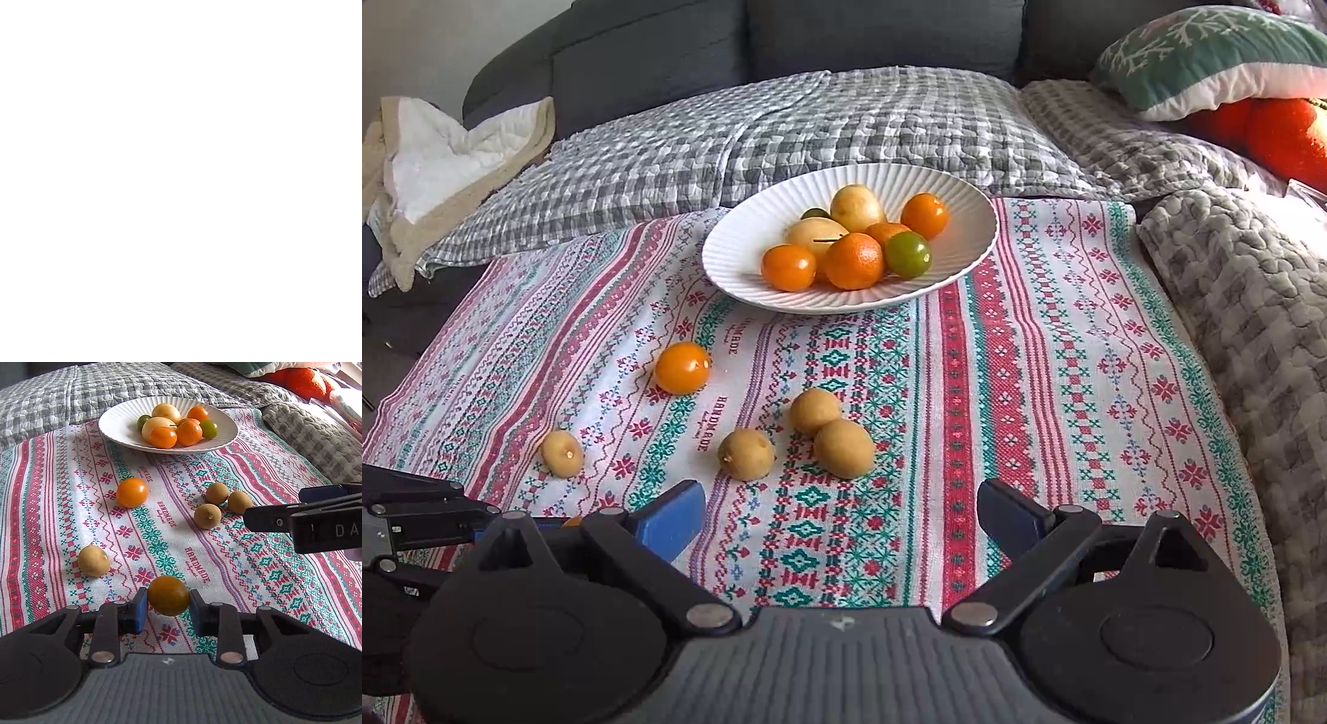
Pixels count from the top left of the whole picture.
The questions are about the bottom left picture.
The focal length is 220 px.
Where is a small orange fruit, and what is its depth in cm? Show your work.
Location: (168, 595)
Opposite edges: (166, 575), (171, 616)
Apparent size = √((171 - 166)² + (616 - 575)²) = 41 px
Actual size ≈ 2.8 cm
Distance from the camera = focal length × actual size / apparent size = 220 × 2.8 / 41 = 15.0 cm
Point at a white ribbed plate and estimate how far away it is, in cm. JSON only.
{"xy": [122, 427], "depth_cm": 29.6}
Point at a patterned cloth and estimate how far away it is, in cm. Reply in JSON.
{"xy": [233, 565], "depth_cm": 19.8}
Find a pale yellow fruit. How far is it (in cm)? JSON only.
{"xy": [94, 561], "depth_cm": 16.7}
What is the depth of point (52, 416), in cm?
30.6
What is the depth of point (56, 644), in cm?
6.2
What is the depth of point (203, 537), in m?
0.22
